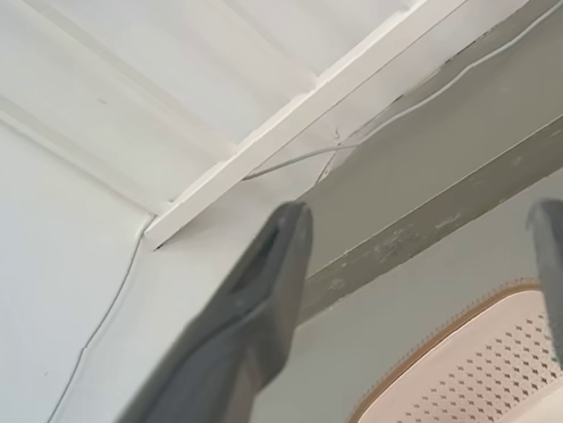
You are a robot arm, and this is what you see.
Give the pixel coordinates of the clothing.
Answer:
Not in this picture.
Calculate the distance from the spot at (316, 349) to the basket at pixel (470, 390). Roughly is fine.
Answer:
411 mm.
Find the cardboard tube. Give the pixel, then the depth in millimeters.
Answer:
Not in the image.
